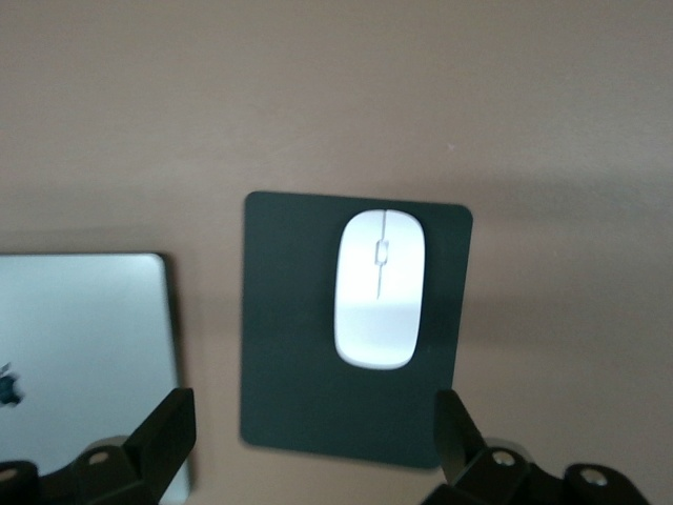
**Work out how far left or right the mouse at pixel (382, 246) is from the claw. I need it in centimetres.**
3.8 centimetres to the right

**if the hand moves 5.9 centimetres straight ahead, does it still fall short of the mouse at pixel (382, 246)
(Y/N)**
Y

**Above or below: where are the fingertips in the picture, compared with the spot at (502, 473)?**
above

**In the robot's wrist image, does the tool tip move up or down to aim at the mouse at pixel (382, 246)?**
up

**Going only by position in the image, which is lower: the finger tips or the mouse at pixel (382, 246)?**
the finger tips

